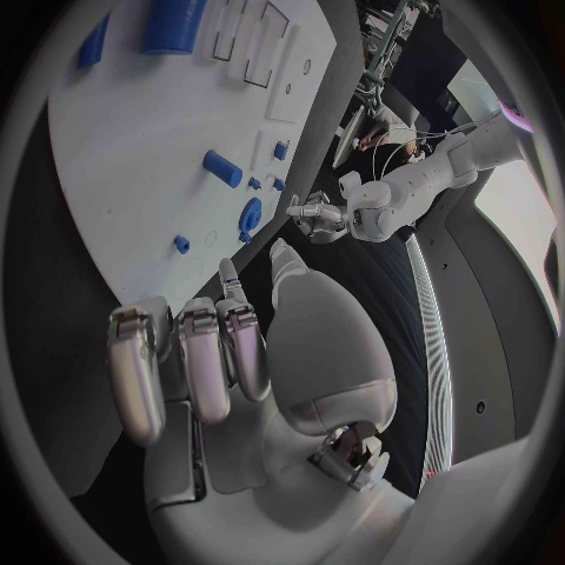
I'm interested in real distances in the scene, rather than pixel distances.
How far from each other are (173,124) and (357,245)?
1.707m

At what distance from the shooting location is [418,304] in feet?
5.216

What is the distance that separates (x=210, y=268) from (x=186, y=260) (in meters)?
0.076

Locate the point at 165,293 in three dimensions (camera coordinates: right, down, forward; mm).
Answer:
(-151, 12, 182)

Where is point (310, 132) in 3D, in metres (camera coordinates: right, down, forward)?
(0.083, -0.309, 0.334)

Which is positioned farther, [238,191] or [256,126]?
[238,191]

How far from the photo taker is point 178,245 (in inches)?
5.53

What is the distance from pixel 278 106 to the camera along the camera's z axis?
16.6 centimetres

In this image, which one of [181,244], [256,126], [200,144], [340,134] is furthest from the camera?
[340,134]

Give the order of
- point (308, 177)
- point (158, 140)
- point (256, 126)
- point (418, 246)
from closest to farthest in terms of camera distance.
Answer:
point (158, 140)
point (256, 126)
point (308, 177)
point (418, 246)

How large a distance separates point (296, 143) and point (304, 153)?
0.122 meters

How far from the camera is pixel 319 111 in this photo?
0.299 m

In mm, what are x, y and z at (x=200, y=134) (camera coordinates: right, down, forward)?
(-66, -101, 104)

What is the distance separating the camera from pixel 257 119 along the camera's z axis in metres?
0.159

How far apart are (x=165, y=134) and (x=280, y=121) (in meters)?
0.192

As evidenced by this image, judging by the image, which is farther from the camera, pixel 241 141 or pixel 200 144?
pixel 241 141

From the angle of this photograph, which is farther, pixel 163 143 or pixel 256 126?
pixel 256 126

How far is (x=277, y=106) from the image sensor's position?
0.540ft

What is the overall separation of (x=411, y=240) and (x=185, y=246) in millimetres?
3686

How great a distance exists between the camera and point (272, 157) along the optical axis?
237mm

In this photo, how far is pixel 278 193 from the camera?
38.1 cm

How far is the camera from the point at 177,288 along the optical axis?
7.99 inches

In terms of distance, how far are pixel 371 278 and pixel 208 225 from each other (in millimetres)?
1491
